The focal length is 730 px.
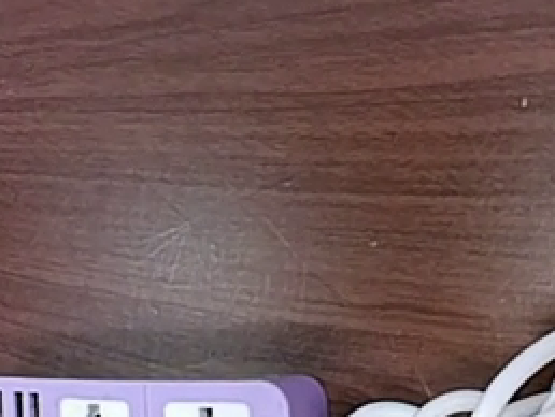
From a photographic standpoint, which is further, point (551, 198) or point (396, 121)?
point (396, 121)

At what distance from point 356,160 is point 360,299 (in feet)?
0.165

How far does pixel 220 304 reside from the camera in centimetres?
27.8

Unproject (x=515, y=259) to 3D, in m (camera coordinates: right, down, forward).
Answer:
(0.078, 0.017, 0.231)

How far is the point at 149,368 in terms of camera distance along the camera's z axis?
0.288 meters

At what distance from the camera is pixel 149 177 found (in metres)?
0.303

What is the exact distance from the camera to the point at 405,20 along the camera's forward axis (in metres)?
0.264

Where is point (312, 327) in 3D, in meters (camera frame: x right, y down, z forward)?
(0.012, 0.043, 0.259)

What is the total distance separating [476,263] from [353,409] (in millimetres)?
66

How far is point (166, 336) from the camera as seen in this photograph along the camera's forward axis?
286 millimetres

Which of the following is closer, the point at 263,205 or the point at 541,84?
the point at 541,84

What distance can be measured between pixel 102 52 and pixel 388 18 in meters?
0.138

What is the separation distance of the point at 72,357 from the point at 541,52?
22.7 centimetres

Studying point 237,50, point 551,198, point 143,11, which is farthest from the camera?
point 143,11

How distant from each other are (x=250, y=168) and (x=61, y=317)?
0.111 meters

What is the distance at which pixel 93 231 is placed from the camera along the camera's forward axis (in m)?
0.312

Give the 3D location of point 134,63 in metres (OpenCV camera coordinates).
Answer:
(-0.065, -0.064, 0.318)

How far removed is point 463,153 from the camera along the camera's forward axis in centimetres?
24.5

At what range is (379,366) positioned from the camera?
0.806 ft

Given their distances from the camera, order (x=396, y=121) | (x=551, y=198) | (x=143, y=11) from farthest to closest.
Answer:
(x=143, y=11) > (x=396, y=121) > (x=551, y=198)

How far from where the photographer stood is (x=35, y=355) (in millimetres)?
317

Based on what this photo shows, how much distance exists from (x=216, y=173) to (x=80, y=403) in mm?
104

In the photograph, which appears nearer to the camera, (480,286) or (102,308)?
(480,286)
